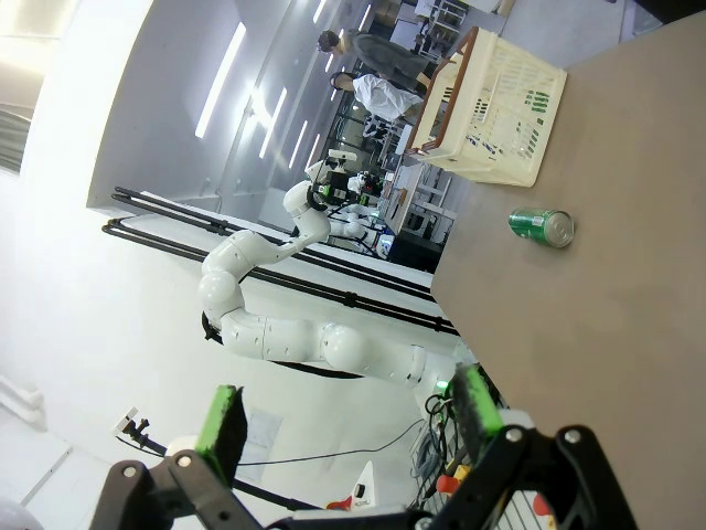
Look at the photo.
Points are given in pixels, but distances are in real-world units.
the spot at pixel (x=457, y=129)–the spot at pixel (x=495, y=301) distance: 0.32 m.
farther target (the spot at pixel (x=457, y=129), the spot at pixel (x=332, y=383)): The spot at pixel (x=332, y=383).
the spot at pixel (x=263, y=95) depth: 3.88 m.
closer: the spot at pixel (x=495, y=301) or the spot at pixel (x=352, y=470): The spot at pixel (x=495, y=301).
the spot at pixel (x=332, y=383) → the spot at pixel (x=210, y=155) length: 2.34 m.
